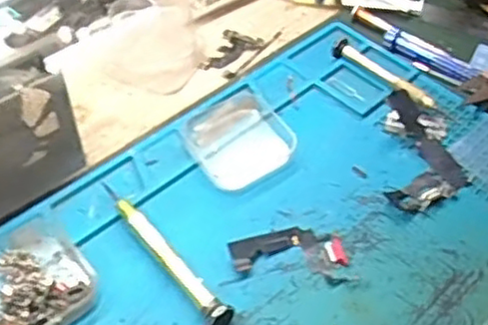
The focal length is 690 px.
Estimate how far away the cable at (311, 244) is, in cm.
40.8
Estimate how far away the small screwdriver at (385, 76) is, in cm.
51.3
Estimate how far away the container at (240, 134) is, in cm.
47.0
